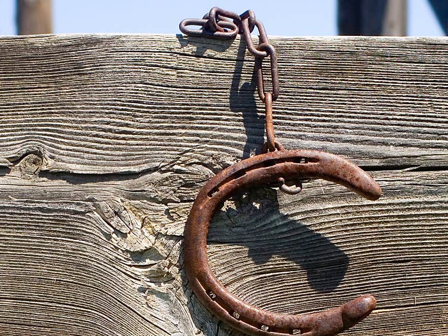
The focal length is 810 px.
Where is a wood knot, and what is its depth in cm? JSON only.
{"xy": [28, 165], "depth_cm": 57.5}
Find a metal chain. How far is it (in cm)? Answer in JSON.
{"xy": [259, 51], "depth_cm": 56.0}
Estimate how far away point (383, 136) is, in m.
0.570
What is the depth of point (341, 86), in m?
0.573
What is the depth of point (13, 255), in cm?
57.1
